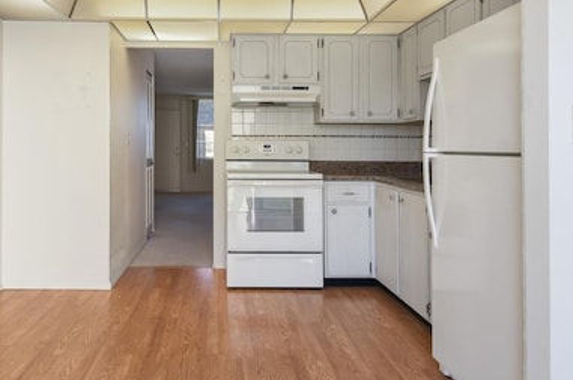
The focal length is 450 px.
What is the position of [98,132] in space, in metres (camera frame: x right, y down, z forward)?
(-1.58, -0.48, 3.54)

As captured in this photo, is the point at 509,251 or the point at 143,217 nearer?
the point at 509,251

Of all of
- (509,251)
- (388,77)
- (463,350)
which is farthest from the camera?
(388,77)

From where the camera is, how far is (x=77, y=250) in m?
3.59

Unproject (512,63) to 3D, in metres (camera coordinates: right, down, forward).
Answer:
(0.87, -0.51, 1.88)

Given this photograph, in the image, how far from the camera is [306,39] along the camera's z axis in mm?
4099

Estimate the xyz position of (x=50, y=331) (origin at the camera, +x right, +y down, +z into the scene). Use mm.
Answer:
(-1522, 907, 2794)

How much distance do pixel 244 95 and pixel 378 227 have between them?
1.63 meters

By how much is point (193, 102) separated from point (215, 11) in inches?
287

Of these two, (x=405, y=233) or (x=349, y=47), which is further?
(x=349, y=47)

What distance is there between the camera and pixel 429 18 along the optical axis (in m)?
3.62

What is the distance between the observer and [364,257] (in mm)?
4068

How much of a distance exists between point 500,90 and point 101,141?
2896mm

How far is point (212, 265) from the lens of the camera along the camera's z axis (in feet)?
14.9

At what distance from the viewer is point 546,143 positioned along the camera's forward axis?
5.33 ft

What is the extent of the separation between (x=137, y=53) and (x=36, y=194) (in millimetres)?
2089

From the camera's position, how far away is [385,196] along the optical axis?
381 centimetres

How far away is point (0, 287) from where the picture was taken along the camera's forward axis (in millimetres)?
3468

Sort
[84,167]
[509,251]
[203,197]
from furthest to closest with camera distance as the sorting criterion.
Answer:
1. [203,197]
2. [84,167]
3. [509,251]

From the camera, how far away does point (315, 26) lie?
3955mm

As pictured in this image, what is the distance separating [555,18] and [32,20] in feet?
11.5

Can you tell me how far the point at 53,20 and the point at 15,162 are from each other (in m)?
1.23

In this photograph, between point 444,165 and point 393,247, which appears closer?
point 444,165
